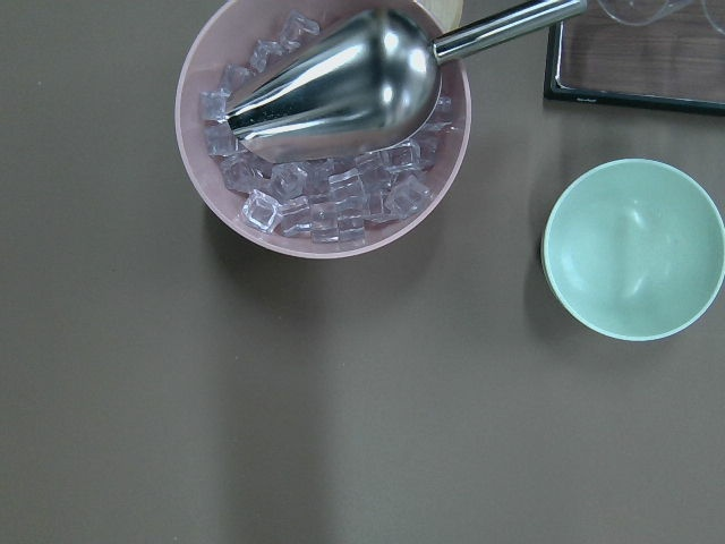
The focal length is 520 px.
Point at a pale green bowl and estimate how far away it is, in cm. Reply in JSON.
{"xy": [632, 243], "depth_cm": 43.3}
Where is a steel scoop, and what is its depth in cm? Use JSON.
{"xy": [358, 91], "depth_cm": 33.7}
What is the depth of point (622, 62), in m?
0.440
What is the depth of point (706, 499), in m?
0.429
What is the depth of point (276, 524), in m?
0.434
